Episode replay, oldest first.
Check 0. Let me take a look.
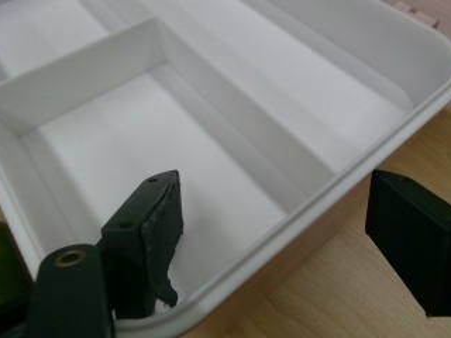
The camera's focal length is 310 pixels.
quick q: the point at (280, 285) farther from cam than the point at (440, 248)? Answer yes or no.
Yes
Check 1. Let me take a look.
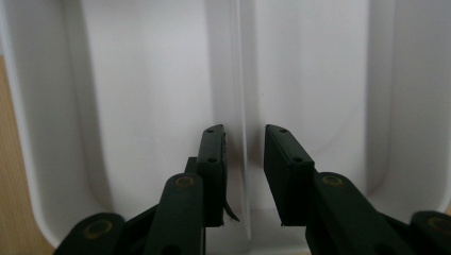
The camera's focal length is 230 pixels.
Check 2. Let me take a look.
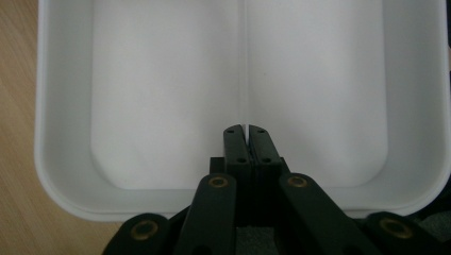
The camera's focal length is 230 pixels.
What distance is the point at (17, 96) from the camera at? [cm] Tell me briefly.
Somewhere near 22.4 cm.
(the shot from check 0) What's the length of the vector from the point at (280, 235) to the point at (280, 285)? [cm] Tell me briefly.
approx 12.5 cm
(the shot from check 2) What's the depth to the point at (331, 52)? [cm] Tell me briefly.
The depth is 19.4 cm.
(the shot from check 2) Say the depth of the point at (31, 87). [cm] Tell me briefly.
The point at (31, 87) sits about 22.7 cm away.
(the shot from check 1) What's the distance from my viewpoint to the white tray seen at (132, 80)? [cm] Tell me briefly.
The white tray seen at (132, 80) sits about 16.5 cm away.
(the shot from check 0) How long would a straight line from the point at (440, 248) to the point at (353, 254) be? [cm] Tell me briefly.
My estimate is 14.7 cm.
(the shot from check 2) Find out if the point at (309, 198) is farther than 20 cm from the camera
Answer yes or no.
No
